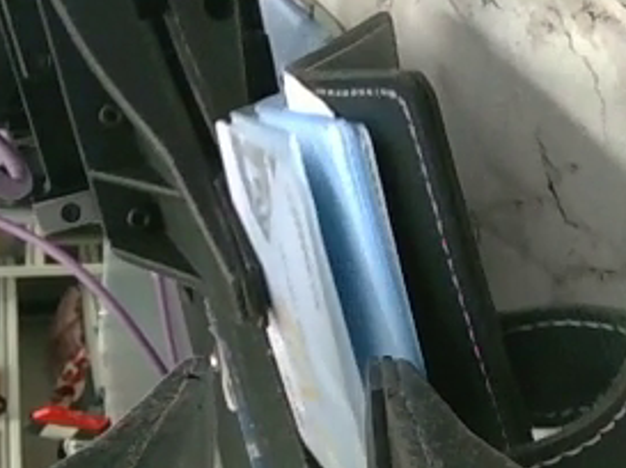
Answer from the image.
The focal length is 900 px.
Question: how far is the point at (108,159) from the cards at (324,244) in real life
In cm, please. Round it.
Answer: 11 centimetres.

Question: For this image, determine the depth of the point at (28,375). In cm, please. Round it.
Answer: 301 centimetres.

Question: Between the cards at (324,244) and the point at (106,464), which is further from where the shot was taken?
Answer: The cards at (324,244).

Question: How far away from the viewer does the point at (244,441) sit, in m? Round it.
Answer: 0.51 metres.

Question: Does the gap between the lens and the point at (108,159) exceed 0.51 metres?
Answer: No.

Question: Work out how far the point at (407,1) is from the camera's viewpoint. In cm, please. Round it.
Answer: 30 centimetres.

